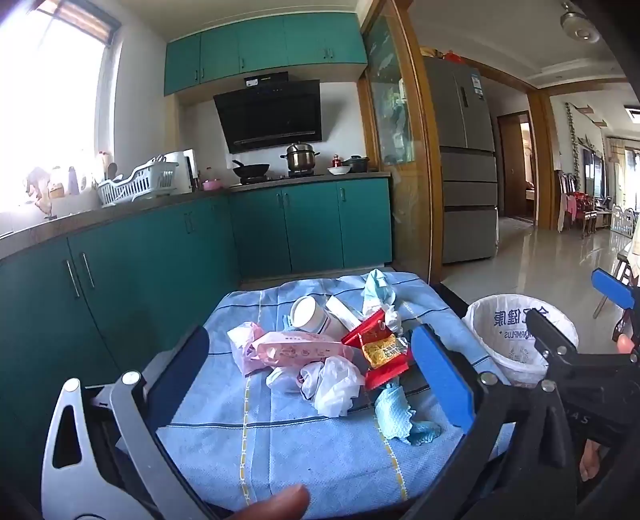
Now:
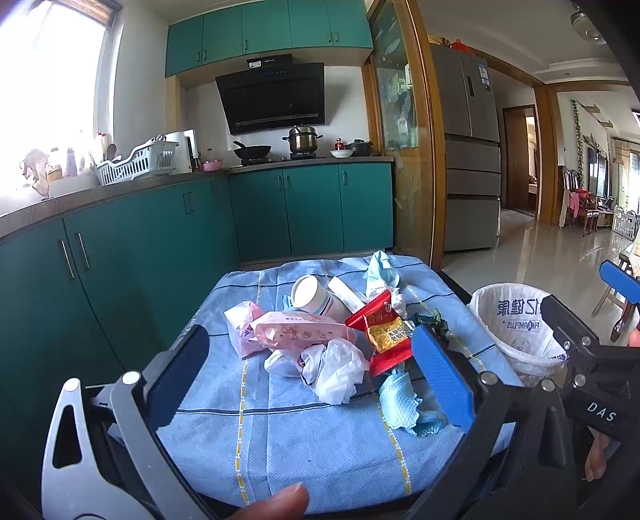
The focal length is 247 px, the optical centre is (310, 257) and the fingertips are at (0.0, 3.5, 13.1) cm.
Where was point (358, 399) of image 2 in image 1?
[354, 412]
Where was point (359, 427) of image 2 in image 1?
[356, 438]
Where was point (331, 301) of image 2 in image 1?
[328, 320]
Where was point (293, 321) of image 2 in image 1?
[292, 340]
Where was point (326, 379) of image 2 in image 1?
[324, 394]
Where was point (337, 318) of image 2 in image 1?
[335, 336]
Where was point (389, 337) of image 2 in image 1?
[383, 353]
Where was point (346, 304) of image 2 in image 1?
[343, 322]
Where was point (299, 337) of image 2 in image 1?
[298, 355]
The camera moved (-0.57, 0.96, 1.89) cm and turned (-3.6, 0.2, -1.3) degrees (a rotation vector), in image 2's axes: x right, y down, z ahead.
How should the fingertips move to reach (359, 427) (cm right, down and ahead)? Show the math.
Match in image 1: (356, 438)
Lens distortion: too large to triangulate
Depth: about 21.0 cm
Right of the camera: about 5.2 cm
Down from the camera: about 17.9 cm
From the fingertips = (right, down, depth) - fingertips = (5.2, 17.9, 21.0) - (0.0, 3.5, 13.1) = (5.2, 14.4, 7.9) cm
Would the fingertips close on that exact spot? no
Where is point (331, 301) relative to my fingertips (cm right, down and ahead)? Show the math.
Match in image 1: (328, 320)
Lens distortion: small
Without the rotation = (328, 320) rotated by (3.6, -0.2, 1.3) degrees = (326, 304)
Parallax in x = 326 - 331 = -5 px, too small to triangulate
Depth: about 36.1 cm
Right of the camera = (x - centre x) * depth / focal length = (331 - 310) * 36.1 / 247 = 3.1 cm
Down from the camera = (y - centre y) * depth / focal length = (301 - 257) * 36.1 / 247 = 6.4 cm
From the fingertips = (right, down, depth) - fingertips = (3.1, 6.4, 36.1) - (0.0, 3.5, 13.1) = (3.1, 2.9, 23.0) cm
Would the fingertips close on that exact spot? no
